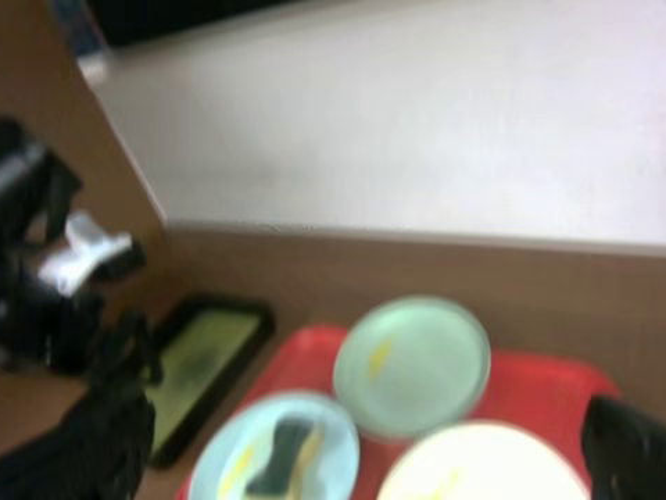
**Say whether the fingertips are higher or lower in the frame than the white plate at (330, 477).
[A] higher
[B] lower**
[A]

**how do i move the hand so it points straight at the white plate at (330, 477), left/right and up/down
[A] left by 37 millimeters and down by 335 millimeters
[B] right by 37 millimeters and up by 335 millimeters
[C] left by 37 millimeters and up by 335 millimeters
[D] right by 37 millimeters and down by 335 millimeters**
[A]

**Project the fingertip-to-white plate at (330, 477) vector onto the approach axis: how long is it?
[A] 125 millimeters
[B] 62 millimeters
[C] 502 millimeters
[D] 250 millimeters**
[D]

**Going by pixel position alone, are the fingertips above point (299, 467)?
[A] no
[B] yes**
[B]

